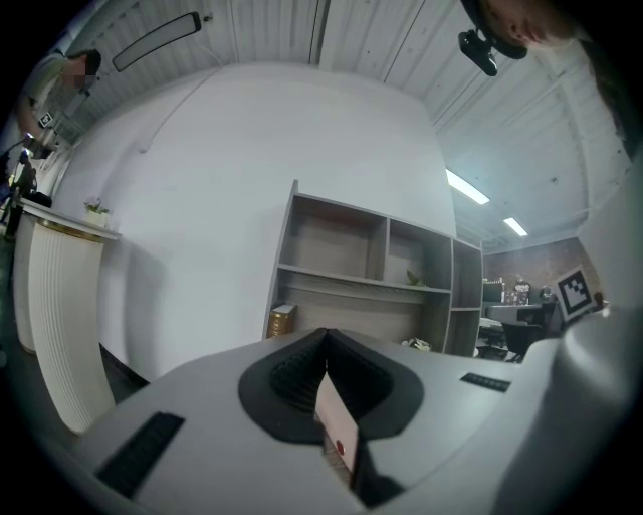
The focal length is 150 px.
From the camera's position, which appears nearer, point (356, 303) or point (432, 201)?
point (356, 303)

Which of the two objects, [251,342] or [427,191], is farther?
[427,191]

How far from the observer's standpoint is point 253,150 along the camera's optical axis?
1.875ft

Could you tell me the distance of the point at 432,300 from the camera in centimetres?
53.3

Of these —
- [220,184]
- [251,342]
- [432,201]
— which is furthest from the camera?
[432,201]

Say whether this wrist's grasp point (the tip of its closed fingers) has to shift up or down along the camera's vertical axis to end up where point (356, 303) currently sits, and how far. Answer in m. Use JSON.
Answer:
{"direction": "down", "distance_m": 0.115}

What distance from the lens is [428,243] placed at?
59.2 centimetres

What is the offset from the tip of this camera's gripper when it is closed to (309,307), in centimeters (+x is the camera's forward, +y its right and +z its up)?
(39.4, -5.4, -12.0)

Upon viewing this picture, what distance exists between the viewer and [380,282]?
1.383 feet

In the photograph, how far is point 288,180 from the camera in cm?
57.4

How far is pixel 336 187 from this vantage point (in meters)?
0.601

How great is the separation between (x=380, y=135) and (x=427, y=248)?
688 millimetres

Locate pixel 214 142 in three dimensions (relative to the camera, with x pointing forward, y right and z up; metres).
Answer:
(0.549, -0.540, 0.569)

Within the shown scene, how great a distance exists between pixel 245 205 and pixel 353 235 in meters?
0.431

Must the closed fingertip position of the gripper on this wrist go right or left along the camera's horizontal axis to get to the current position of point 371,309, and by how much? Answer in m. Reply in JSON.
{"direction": "right", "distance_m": 0.170}

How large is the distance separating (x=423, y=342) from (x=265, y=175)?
2.899 ft

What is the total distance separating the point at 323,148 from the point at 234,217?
50.4 cm

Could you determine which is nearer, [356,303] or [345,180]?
[356,303]

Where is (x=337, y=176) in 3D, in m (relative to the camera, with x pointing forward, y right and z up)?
(0.610, 0.059, 0.348)

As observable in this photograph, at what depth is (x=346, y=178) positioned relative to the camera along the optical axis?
616 mm

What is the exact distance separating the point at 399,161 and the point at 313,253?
0.693m

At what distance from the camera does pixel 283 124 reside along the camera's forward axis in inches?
24.36

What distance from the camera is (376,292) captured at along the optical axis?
0.539 meters

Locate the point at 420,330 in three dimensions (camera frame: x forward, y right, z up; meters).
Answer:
(0.553, 0.419, -0.318)

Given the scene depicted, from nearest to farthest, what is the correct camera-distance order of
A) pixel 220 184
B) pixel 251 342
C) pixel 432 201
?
pixel 251 342
pixel 220 184
pixel 432 201

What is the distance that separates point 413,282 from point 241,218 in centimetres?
68.7

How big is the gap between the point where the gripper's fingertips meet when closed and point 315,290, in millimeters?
405
